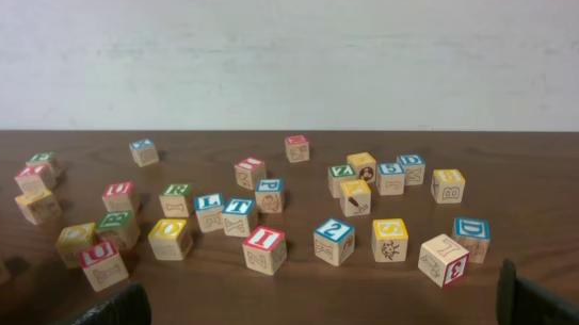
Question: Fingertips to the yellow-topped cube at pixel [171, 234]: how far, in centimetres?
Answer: 28 cm in a straight line.

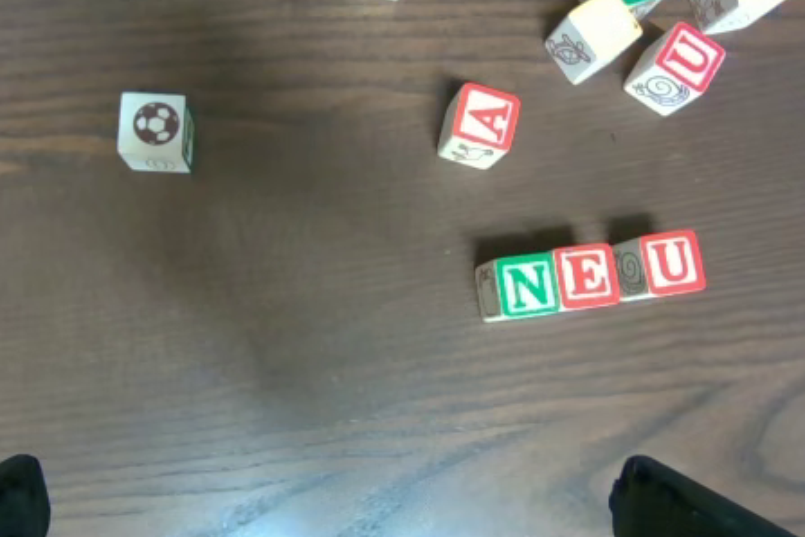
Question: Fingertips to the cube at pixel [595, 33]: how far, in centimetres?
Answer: 29 cm in a straight line.

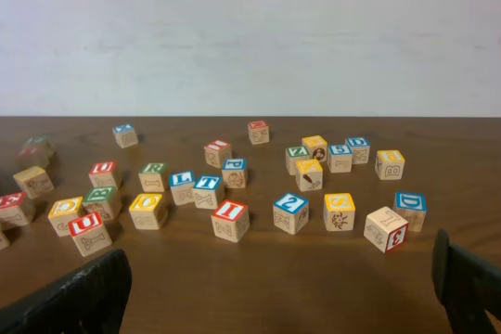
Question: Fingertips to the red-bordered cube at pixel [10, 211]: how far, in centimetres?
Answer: 40 cm in a straight line.

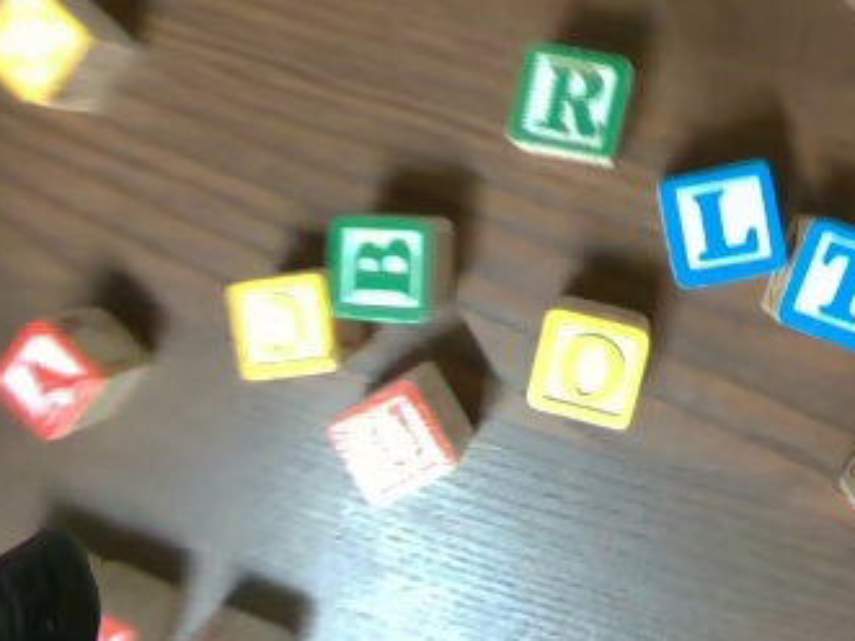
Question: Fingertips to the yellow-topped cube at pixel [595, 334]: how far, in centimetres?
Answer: 15 cm in a straight line.

